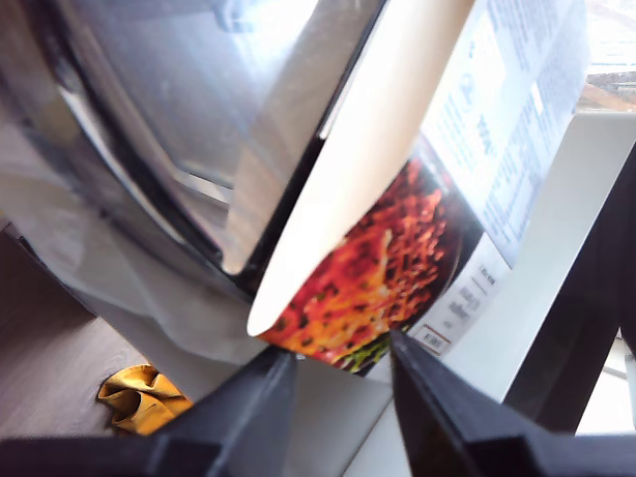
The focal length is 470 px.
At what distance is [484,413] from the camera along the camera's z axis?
0.084 m

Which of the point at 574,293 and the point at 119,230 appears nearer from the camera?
the point at 119,230

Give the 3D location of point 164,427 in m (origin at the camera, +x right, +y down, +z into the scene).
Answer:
(-0.027, 0.033, 0.083)

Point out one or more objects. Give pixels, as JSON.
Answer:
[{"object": "sleeve", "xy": [401, 258]}]

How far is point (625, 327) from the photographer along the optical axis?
37.3 cm

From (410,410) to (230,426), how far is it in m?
0.045

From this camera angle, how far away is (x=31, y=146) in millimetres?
95

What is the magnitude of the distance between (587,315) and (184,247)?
0.408 metres

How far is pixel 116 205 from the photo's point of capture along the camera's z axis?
10.2 centimetres

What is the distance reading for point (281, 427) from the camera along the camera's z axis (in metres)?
0.113

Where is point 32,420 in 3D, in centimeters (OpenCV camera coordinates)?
(-45.1, 28.9, 75.2)

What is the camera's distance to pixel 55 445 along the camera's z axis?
58 millimetres

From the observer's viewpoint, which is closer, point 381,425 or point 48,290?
point 381,425

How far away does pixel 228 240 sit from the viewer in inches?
4.39

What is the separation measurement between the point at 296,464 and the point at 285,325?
18.2 cm

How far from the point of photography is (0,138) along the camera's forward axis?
0.314ft

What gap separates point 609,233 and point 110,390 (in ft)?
2.648

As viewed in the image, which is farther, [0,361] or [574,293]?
[0,361]
